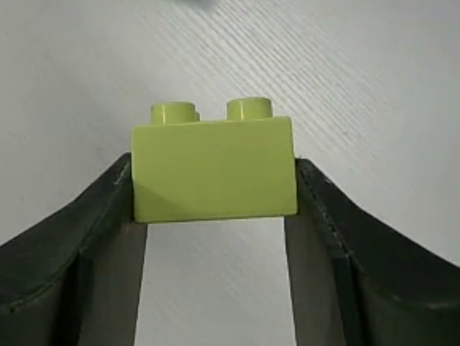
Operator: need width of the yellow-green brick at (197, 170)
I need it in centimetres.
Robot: 2cm
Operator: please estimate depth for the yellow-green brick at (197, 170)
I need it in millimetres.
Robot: 123mm
